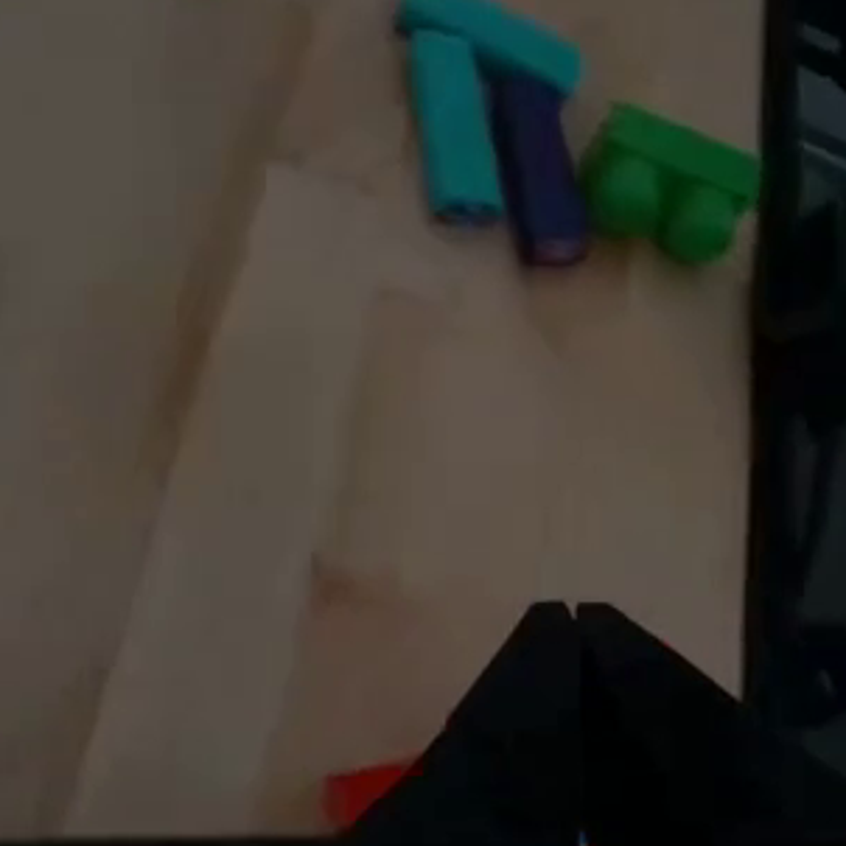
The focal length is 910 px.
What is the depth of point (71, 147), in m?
0.292
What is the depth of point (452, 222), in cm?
33.4
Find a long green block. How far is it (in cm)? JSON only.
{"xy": [444, 68], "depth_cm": 33.8}
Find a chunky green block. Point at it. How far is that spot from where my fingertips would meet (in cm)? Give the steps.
Where the fingertips would meet: pixel (580, 640), depth ≈ 11.0 cm
Chunky green block: pixel (673, 183), depth ≈ 34.4 cm
Ahead = object depth - fingertip depth = 34.4 - 11.0 = 23.4 cm
Right of the fingertips ≈ 5.7 cm
Down from the fingertips ≈ -13.2 cm
Straight-line distance = sqrt(ahead^2 + right^2 + down^2) = sqrt(23.4^2 + 5.7^2 + (-13.2)^2) = 27.5 cm
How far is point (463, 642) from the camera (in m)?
0.283
